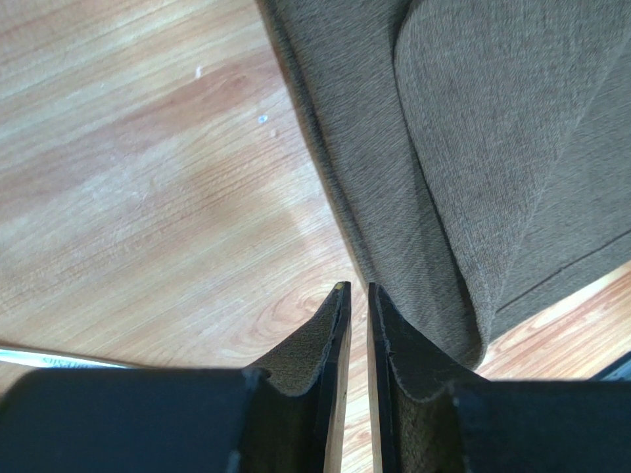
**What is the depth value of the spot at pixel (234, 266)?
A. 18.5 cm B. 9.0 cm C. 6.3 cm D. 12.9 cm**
A

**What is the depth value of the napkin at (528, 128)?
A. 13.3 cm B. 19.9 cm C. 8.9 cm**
B

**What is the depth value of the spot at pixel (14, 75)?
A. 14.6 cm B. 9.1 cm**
A

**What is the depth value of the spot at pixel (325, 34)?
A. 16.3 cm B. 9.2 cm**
A

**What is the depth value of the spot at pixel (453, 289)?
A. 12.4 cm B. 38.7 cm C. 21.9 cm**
C

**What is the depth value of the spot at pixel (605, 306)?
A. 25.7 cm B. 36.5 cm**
A

